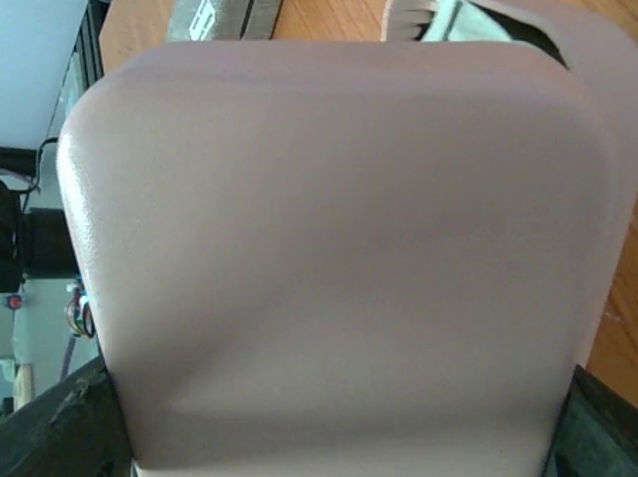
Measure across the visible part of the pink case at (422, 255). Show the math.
True span ≈ 6.5 cm
Opposite edges: (78, 255), (617, 255)
Span in the image = 617 − 78 = 539 px
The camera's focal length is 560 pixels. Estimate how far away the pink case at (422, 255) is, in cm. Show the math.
Depth = focal length × true span ÷ span in the image = 560 × 6.5 ÷ 539 = 6.8 cm
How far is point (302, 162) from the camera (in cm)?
6.0
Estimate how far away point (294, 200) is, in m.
0.062
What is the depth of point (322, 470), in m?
0.082
